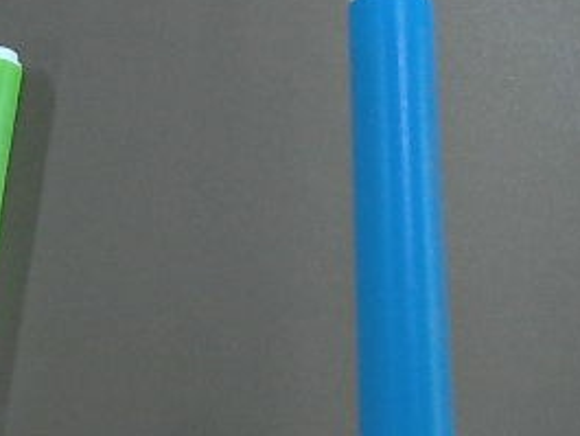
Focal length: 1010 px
Work out how far the spot at pixel <230, 47> is from the camera's viewpoint. Use a full sentence. -> The distance between the lens and the spot at pixel <230, 47> is 35.6 centimetres.
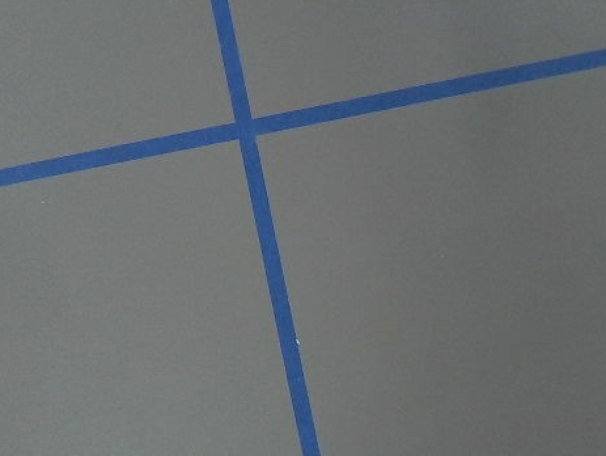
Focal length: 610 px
Work out how far the spot at pixel <33, 366> is from the camera's viewpoint. Use a full sentence. -> The distance between the lens and the spot at pixel <33, 366> is 36.0 centimetres.
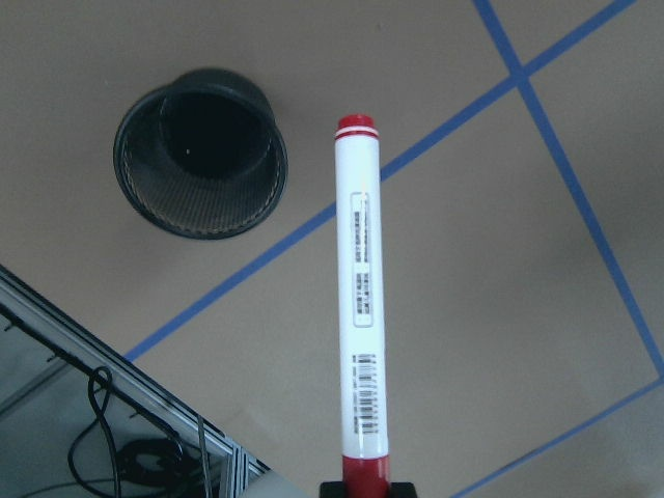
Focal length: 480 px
Work out how far the spot at pixel <514, 382> is from the camera's viewpoint. Use a full sentence. -> The distance between the lens and the spot at pixel <514, 382> is 51.8 centimetres.
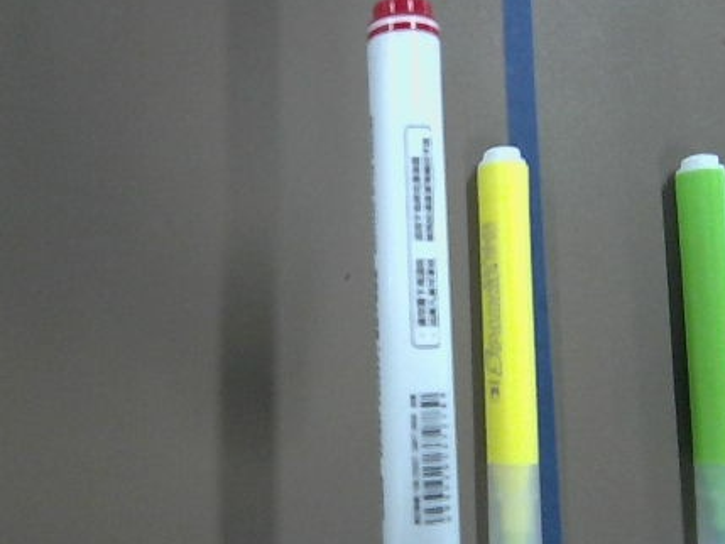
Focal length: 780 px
Work out how far the spot at pixel <404, 310> is from the camera's viewpoint. Use a full sentence. -> The distance between the lens and the spot at pixel <404, 310> is 15.2 centimetres.
